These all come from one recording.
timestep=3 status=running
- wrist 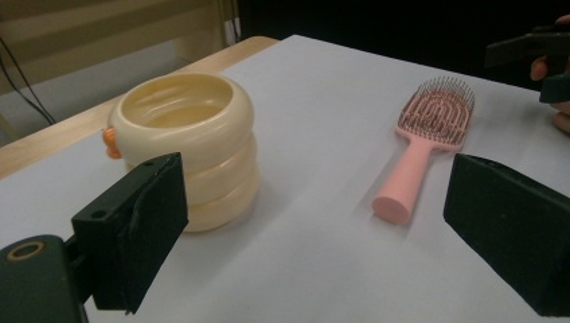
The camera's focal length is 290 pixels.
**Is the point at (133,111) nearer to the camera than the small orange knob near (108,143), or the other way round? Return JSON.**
{"value": "small orange knob near (108,143)"}

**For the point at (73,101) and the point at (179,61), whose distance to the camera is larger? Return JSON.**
{"value": "point at (179,61)"}

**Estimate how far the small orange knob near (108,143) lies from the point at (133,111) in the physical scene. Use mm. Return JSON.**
{"value_mm": 44}

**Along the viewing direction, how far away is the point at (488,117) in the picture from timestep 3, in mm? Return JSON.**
{"value_mm": 356}

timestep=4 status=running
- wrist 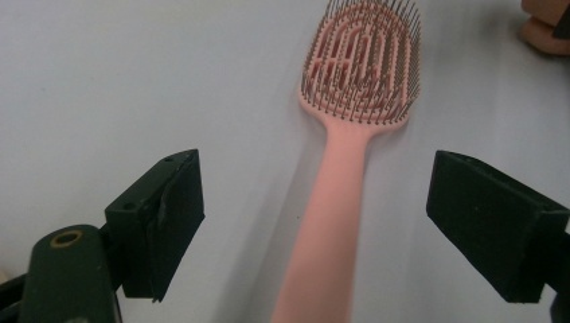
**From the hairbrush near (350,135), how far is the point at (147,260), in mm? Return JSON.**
{"value_mm": 115}

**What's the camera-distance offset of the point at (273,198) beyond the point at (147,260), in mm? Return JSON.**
{"value_mm": 88}

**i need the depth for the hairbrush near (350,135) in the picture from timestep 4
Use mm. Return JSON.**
{"value_mm": 154}

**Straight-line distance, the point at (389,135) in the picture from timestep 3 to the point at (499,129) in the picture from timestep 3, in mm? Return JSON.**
{"value_mm": 133}

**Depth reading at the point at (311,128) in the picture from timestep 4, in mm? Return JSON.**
{"value_mm": 180}

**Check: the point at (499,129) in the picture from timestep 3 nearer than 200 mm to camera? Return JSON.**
{"value": false}

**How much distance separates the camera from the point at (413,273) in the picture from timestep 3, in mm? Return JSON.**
{"value_mm": 209}

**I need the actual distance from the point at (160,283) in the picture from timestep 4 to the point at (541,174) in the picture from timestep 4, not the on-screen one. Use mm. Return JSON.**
{"value_mm": 204}

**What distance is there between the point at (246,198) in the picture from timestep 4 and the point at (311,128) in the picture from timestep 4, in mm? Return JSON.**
{"value_mm": 59}

